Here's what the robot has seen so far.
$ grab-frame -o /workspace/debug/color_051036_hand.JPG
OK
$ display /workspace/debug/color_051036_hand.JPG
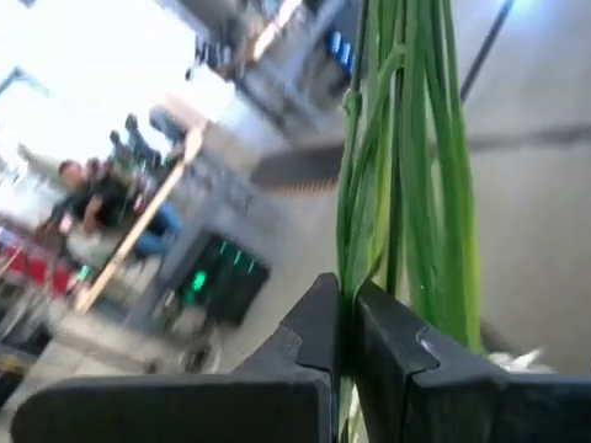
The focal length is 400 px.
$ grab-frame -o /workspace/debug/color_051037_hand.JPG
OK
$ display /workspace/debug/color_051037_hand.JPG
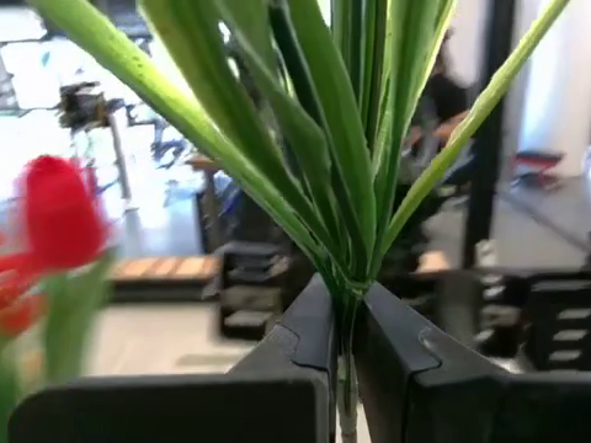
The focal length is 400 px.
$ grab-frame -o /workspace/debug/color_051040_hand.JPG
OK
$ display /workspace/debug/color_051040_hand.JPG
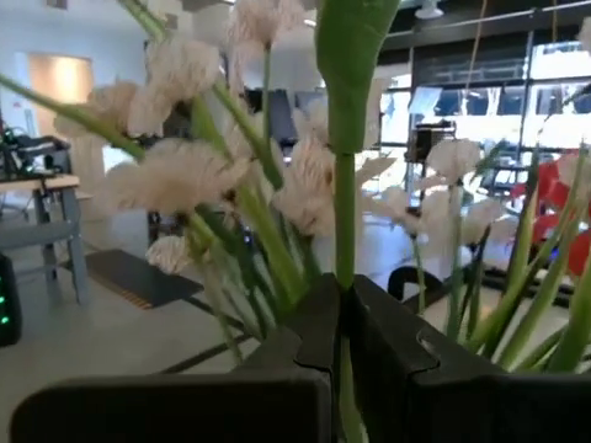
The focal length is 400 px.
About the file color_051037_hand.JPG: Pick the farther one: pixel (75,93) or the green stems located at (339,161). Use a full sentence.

Depth comparison of pixel (75,93) and the green stems located at (339,161): the farther is pixel (75,93).

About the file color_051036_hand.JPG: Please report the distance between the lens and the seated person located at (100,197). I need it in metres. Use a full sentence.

The seated person located at (100,197) is at a depth of 2.69 m.

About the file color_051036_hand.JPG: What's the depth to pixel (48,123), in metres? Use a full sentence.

The depth of pixel (48,123) is 3.19 m.

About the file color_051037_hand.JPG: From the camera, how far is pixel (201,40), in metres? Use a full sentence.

The z-distance from the camera to pixel (201,40) is 0.07 m.

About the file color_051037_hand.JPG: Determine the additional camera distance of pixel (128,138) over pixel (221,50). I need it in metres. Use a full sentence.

The depth of pixel (128,138) minus the depth of pixel (221,50) comes out to 3.95 m.

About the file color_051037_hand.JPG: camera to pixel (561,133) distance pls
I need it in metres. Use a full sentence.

Pixel (561,133) appears at a camera distance of 4.14 m.

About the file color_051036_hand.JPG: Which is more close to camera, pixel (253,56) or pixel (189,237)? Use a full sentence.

Measured from the camera, the closer of pixel (253,56) and pixel (189,237) is pixel (189,237).

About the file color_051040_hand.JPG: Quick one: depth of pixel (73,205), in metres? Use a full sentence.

Pixel (73,205) sits 2.71 m from the camera.

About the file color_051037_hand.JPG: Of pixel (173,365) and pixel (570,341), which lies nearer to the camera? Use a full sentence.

In the comparison between pixel (173,365) and pixel (570,341), the closer to the camera is pixel (173,365).

